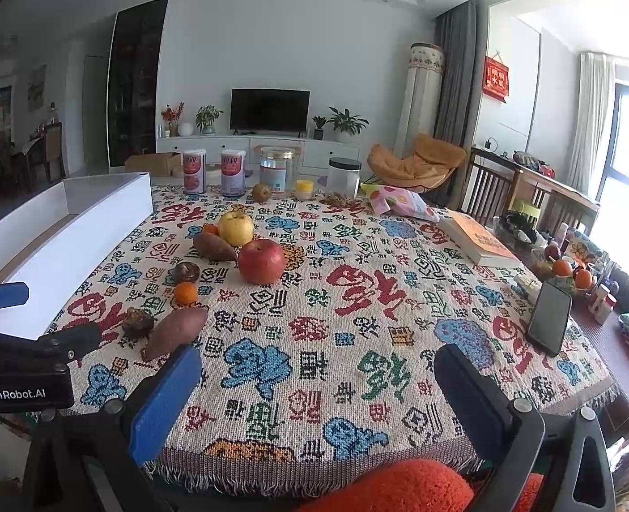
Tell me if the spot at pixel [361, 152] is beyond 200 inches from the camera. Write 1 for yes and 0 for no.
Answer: 0
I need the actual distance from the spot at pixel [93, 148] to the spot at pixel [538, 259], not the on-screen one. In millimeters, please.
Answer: Roughly 4485 millimeters in a straight line.
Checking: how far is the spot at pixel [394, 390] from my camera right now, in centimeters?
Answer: Depth: 25.5 centimeters.
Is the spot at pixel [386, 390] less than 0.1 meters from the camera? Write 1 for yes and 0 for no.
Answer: 0
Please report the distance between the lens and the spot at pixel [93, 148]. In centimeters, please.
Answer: Roughly 264.9 centimeters from the viewpoint.
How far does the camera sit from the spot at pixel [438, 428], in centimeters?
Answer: It's roughly 21.1 centimeters from the lens.
